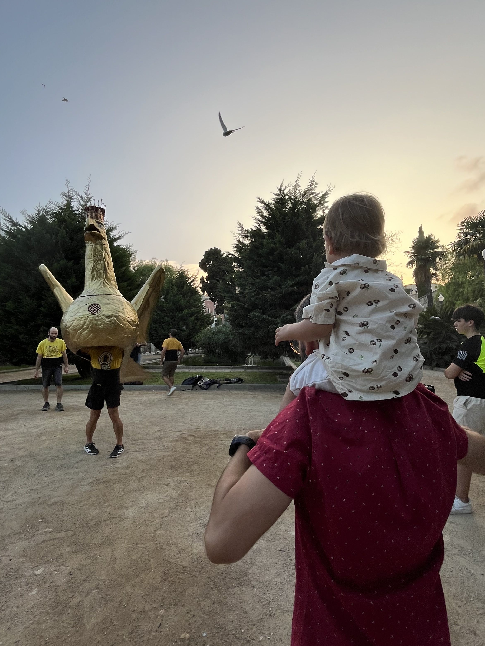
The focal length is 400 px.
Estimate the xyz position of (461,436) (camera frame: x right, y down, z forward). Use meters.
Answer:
(0.63, 0.32, 1.16)

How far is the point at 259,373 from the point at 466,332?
12580mm

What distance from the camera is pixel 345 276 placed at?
3.45 ft

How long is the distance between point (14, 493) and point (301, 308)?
175 inches

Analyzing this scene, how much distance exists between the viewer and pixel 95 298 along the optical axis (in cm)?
518

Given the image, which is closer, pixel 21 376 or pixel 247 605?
pixel 247 605

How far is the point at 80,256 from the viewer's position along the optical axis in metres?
14.7

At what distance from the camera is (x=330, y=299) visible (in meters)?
1.04

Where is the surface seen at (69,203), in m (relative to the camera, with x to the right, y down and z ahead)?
(-6.65, -4.65, 15.56)

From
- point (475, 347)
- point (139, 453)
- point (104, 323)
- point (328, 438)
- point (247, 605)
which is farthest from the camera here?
point (139, 453)

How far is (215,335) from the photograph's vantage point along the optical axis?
20797 mm

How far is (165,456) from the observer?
19.3 ft

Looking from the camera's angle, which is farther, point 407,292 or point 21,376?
point 21,376

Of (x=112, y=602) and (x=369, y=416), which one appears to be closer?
(x=369, y=416)

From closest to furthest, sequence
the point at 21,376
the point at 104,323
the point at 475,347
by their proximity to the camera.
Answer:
the point at 475,347 < the point at 104,323 < the point at 21,376

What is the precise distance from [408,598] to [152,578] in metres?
2.72

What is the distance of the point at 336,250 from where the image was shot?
1.13 metres

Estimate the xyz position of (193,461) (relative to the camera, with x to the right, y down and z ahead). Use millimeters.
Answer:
(-668, 1911, 5710)

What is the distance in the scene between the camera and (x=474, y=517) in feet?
12.8

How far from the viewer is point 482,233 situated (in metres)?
20.8

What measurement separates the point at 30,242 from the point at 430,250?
38.2m

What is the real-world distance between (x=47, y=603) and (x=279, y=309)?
10.6 metres

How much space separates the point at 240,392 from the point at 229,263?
5674 millimetres
